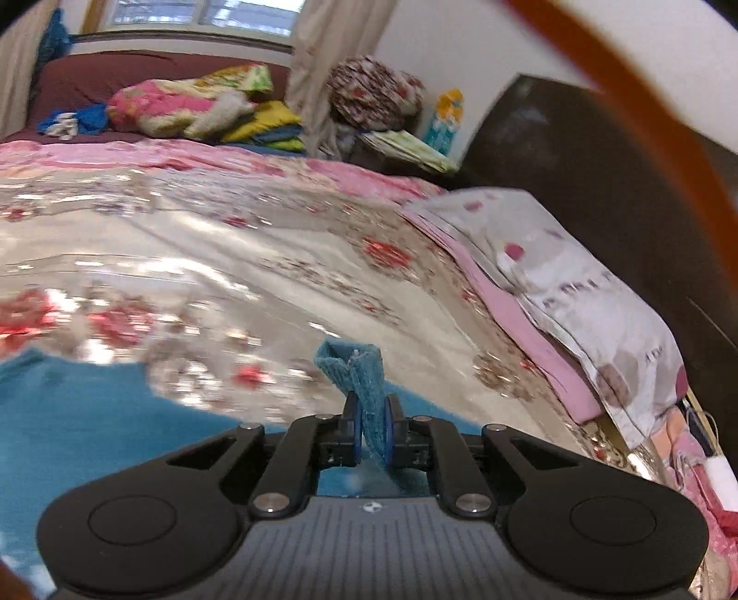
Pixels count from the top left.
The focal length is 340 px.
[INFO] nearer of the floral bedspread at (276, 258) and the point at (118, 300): The point at (118, 300).
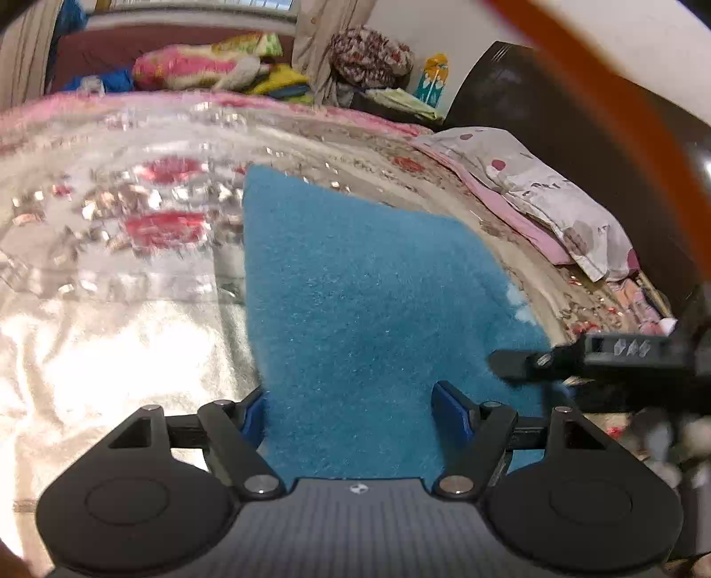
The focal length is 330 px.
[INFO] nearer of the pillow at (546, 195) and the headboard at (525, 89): The pillow.
